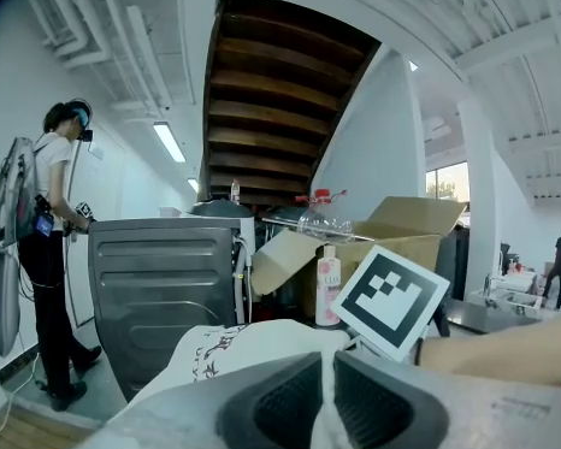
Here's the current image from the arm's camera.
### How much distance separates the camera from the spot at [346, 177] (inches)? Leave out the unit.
68.5

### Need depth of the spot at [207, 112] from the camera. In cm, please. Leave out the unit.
156.7

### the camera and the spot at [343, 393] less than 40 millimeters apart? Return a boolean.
False

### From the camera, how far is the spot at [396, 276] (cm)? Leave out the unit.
10.5

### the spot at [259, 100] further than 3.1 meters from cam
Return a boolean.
False

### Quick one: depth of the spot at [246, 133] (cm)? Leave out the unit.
183.3

